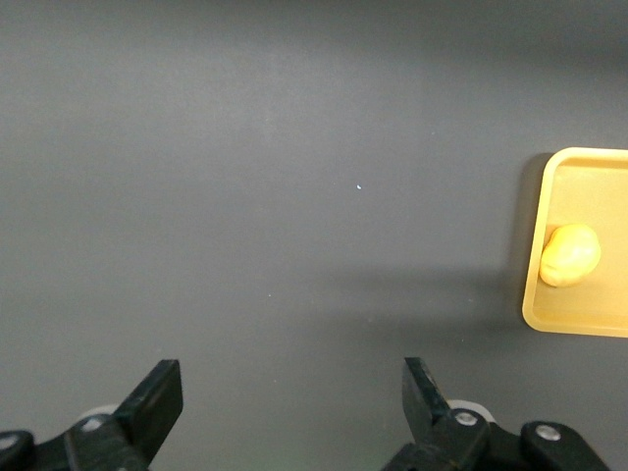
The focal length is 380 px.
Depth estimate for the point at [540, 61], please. 51.7 centimeters
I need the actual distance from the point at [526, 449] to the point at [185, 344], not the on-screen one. 59.6 centimeters
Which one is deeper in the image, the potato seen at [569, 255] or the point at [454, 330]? the point at [454, 330]
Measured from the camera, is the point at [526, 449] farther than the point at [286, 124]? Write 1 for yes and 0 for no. 0
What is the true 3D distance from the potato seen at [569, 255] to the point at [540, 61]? 26.9 centimeters
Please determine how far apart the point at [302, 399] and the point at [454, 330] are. 26.9 centimeters
